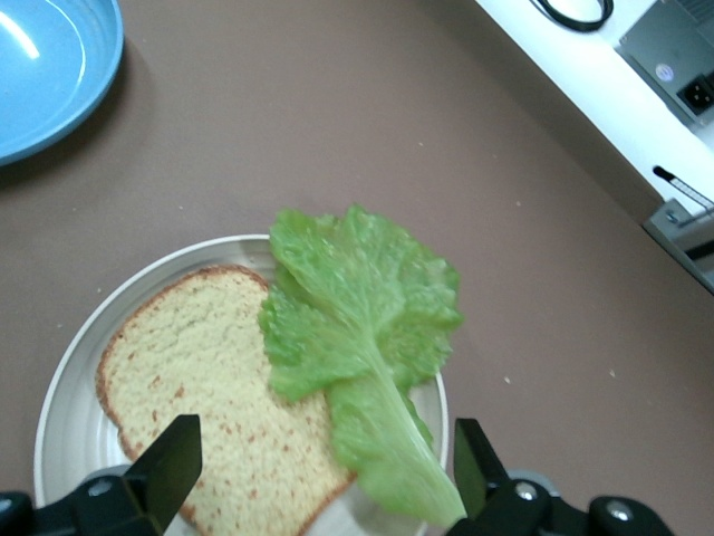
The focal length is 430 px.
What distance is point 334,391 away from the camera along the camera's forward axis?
0.23 meters

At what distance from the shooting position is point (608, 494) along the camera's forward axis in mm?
276

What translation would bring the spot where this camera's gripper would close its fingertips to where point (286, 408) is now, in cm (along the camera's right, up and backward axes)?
(-2.8, -1.3, -6.3)

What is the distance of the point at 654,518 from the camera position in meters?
0.09

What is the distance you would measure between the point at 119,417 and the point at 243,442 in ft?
0.20

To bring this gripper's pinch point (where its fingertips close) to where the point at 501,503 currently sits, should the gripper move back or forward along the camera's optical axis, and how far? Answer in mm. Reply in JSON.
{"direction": "back", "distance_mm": 64}

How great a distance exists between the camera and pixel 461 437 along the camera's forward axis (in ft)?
0.45

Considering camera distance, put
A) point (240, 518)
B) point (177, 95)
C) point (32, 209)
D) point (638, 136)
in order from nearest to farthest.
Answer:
point (240, 518) → point (32, 209) → point (177, 95) → point (638, 136)

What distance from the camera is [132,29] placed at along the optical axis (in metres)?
0.32

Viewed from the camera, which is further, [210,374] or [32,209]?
[32,209]

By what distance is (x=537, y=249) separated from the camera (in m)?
0.33

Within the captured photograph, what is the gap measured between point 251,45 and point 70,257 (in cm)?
20.8

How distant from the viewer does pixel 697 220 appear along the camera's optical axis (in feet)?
1.09

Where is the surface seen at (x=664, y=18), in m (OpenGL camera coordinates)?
(0.284, 0.234, -0.399)

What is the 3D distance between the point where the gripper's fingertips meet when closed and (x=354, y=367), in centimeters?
5.8

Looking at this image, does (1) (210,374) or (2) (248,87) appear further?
(2) (248,87)

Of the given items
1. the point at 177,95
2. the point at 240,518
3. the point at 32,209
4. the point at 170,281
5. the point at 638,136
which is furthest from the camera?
the point at 638,136

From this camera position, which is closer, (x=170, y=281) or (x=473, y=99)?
(x=170, y=281)

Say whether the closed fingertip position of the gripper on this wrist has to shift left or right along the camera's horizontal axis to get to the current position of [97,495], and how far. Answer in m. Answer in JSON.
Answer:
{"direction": "left", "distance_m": 0.052}

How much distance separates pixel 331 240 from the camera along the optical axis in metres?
0.25

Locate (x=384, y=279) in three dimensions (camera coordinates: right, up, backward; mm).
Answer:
(14, -6, -244)

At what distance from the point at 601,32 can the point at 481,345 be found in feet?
1.24

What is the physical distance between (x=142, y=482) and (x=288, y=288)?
134 millimetres

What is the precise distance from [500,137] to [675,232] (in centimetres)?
16.0

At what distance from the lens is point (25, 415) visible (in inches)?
8.65

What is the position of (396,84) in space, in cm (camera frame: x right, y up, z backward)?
(3.1, 15.4, -35.7)
